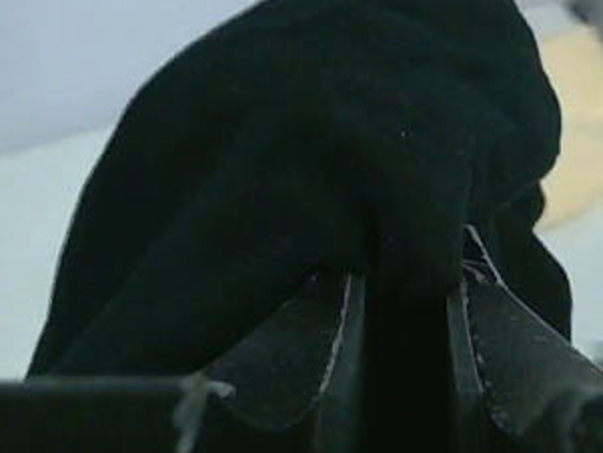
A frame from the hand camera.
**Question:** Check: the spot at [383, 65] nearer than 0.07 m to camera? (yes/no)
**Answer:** No

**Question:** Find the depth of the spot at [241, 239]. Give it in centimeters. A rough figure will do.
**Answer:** 13 cm

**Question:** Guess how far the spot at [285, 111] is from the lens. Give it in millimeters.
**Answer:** 137 mm

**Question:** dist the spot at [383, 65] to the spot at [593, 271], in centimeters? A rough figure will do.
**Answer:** 72 cm

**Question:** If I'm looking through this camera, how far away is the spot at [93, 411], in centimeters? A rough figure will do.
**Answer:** 4 cm

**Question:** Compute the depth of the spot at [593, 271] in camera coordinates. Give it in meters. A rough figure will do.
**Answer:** 0.80 m

